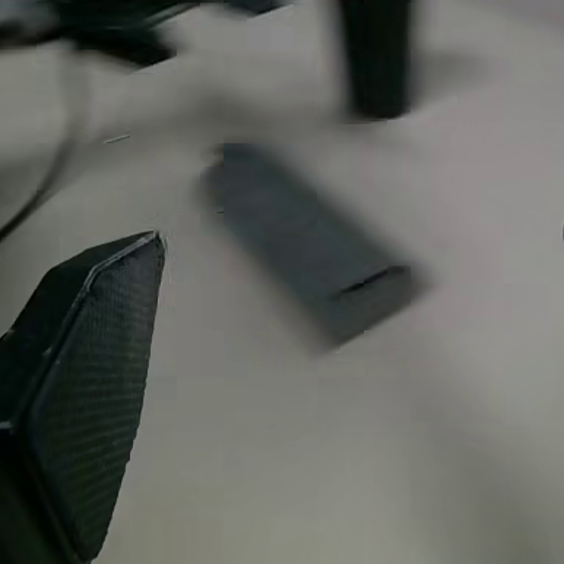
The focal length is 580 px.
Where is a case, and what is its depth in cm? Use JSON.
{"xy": [310, 238], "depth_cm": 32.0}
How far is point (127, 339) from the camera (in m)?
0.080
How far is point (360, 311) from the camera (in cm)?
28.7
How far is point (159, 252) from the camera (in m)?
0.098
